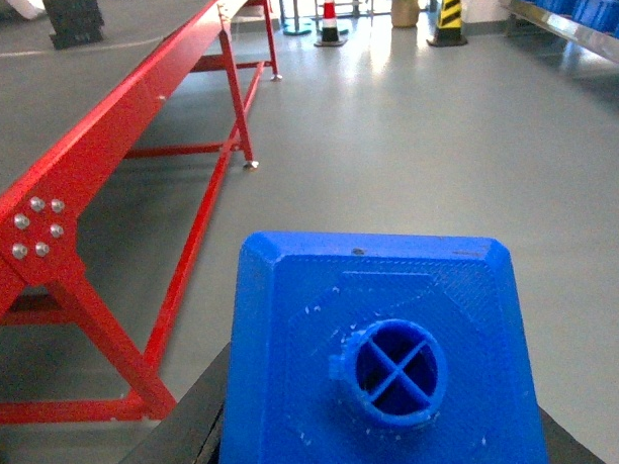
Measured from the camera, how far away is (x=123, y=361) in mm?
802

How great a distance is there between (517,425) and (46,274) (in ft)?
2.186

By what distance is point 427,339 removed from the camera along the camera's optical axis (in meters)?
0.061

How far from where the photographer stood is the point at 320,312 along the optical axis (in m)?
0.063

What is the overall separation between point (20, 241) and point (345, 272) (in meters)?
0.616

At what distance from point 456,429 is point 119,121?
0.917 meters

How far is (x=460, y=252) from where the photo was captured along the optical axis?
0.067 meters

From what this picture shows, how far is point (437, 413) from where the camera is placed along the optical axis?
0.061 metres

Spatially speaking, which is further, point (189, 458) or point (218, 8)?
point (218, 8)

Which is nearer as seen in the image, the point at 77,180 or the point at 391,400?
the point at 391,400

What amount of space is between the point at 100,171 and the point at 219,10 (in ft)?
3.893

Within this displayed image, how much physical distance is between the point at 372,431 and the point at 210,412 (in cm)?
2.9

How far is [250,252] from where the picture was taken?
0.223ft

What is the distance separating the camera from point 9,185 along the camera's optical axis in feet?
1.835

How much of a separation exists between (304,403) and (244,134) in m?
2.100

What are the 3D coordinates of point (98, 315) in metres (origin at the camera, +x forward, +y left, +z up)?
(0.712, 0.365, -0.146)

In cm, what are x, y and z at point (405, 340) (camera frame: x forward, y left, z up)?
(6.3, -1.5, -1.7)

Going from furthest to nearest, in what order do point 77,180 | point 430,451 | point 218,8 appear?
point 218,8 → point 77,180 → point 430,451

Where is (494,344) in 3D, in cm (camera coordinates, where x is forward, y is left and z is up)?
(6.3, -2.9, -1.8)

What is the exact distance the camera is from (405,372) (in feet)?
0.205

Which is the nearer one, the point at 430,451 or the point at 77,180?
the point at 430,451

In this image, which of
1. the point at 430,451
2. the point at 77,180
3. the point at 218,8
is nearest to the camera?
the point at 430,451

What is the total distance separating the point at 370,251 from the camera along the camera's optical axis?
66 millimetres
